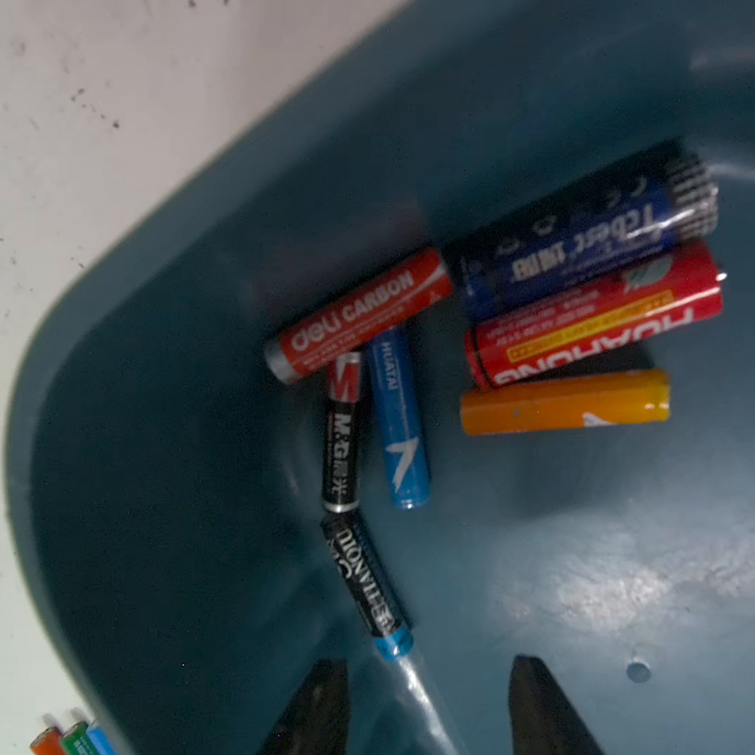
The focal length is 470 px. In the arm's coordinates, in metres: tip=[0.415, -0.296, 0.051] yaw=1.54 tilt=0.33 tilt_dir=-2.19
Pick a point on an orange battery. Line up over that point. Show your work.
Orange battery: at (609, 398)
Where the gripper would land: (472, 570)
Gap right in the picture ≈ 0.030 m
Gap up in the picture ≈ 0.051 m
Picture right, in the arm's axes = (cos(yaw), sin(yaw)) = (cos(1.54), sin(1.54)) = (0.031, 1.000)
Picture up, in the arm's axes = (-sin(yaw), cos(yaw)) = (-1.000, 0.031)
Move = gap right × picture right + gap up × picture up = 0.030 × (0.031, 1.000) + 0.051 × (-1.000, 0.031) = (-0.050, 0.032) m
New position = tip + move = (0.415, -0.296) + (-0.050, 0.032) = (0.365, -0.264) m
Distance to move = √((-0.050)² + 0.032²) = 0.059 m
Lined up already (within 0.02 m)? 0.059 ≥ 0.02, so no
